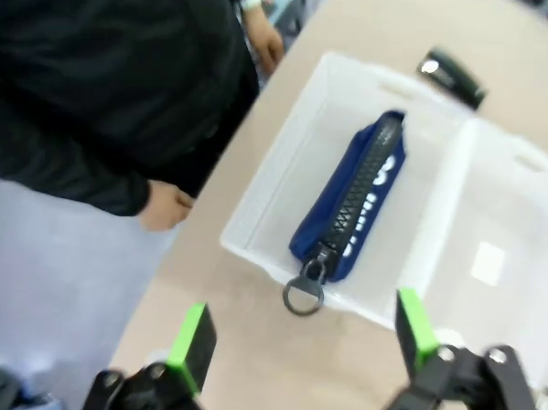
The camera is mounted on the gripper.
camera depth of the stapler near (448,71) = 43.1 centimetres
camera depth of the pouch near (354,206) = 33.1 centimetres
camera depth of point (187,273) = 41.7 centimetres
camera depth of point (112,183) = 43.2 centimetres
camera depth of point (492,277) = 37.7 centimetres
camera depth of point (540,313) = 35.0 centimetres
